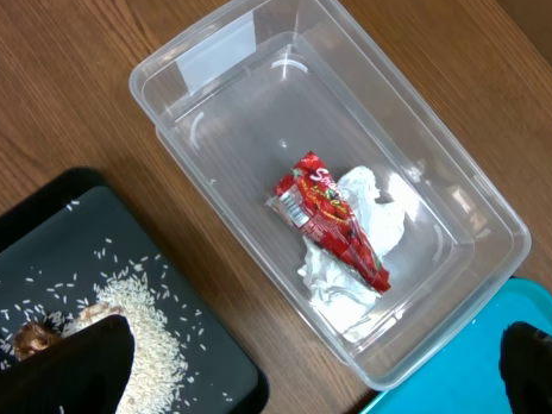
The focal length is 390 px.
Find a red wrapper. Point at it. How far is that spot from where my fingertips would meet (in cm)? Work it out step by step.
Where the fingertips would meet: at (315, 338), depth: about 9.5 cm
Red wrapper: at (311, 204), depth: about 33.7 cm
Ahead = object depth - fingertip depth = 33.7 - 9.5 = 24.2 cm
Right of the fingertips: about -0.7 cm
Down from the fingertips: about -3.1 cm
Straight-line distance = sqrt(ahead^2 + right^2 + down^2) = sqrt(24.2^2 + (-0.7)^2 + (-3.1)^2) = 24.4 cm
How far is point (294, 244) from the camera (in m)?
0.394
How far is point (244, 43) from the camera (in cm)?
36.7
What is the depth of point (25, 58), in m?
0.387
